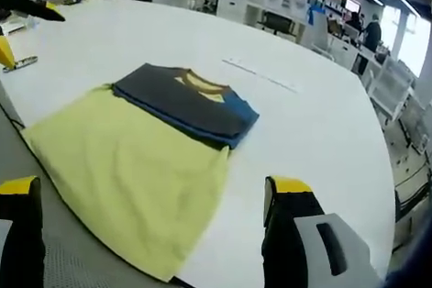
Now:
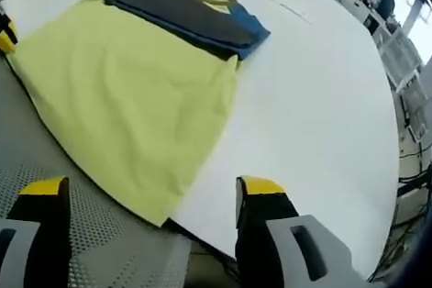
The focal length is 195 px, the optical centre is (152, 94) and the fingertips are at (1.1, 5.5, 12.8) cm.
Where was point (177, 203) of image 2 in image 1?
[180, 266]
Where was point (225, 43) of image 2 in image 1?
[218, 135]
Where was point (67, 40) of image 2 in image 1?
[83, 129]
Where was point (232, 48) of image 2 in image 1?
[224, 139]
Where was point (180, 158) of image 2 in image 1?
[181, 232]
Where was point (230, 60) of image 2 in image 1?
[223, 151]
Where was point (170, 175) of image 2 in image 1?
[173, 245]
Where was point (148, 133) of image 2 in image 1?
[155, 214]
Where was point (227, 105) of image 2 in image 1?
[221, 189]
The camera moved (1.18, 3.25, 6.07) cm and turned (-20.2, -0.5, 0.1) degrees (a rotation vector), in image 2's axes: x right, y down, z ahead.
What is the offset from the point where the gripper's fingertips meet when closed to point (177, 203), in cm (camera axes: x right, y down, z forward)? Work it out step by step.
Same point in image 1: (180, 266)
Lens distortion: too large to triangulate
Estimated depth ~ 16.7 cm
Right of the camera ~ 2.5 cm
Down from the camera ~ 10.7 cm
From the fingertips = (right, down, depth) - fingertips = (2.5, 10.7, 16.7) - (1.1, 5.5, 12.8) = (1.4, 5.2, 3.9) cm
Between the fingers? no
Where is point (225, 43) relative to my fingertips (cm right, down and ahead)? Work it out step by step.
Same point in image 1: (218, 135)
Lens distortion: too large to triangulate
Estimated depth ~ 27.4 cm
Right of the camera ~ 11.1 cm
Down from the camera ~ -7.8 cm
From the fingertips = (right, down, depth) - fingertips = (11.1, -7.8, 27.4) - (1.1, 5.5, 12.8) = (10.0, -13.3, 14.6) cm
Between the fingers? no
